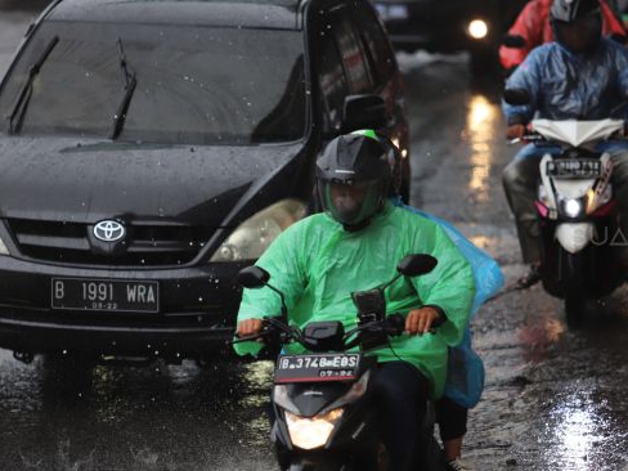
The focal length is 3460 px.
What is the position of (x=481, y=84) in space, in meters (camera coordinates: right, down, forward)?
(1.84, -1.65, 37.80)

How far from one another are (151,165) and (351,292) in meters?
4.68

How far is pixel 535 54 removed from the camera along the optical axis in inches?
726

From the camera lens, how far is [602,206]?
698 inches

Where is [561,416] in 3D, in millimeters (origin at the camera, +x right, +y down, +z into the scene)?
(1040, 759, 14511)

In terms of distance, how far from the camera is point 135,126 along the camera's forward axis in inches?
641

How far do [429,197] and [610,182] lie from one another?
693 cm

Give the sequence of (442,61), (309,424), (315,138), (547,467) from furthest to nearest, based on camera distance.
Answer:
(442,61) → (315,138) → (547,467) → (309,424)

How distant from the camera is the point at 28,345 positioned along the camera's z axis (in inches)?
577

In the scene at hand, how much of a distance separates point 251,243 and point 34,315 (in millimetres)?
970

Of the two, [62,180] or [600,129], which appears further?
[600,129]

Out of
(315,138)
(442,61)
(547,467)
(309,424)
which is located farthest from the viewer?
(442,61)

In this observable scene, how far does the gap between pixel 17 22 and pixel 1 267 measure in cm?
3213

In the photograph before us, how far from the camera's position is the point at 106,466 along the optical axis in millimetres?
13293

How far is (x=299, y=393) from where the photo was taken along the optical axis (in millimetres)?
9414

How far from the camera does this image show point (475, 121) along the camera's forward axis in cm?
3240

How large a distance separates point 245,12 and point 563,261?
206 centimetres

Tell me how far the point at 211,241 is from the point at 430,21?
23.7 metres

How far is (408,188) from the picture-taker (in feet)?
63.6

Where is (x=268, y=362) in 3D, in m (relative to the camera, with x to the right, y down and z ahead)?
(-0.22, 0.60, 16.45)

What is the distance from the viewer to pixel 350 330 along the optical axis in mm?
10187

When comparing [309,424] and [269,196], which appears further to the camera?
[269,196]
